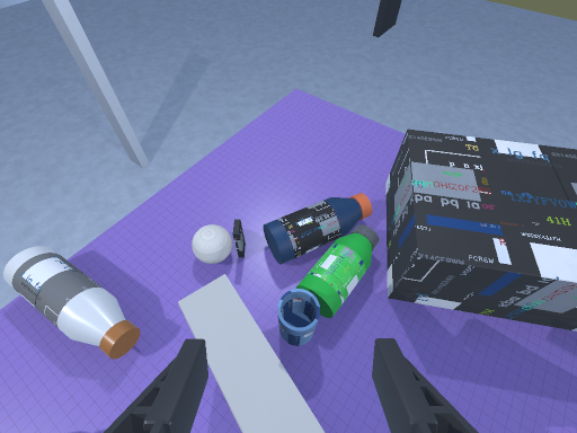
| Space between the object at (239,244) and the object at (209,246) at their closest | 0.5 centimeters |
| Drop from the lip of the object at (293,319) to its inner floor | 5.2 centimeters |
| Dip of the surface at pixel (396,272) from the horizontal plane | 90° |
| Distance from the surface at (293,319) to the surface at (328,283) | 5.6 centimeters |
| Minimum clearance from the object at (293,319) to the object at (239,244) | 7.9 centimeters |
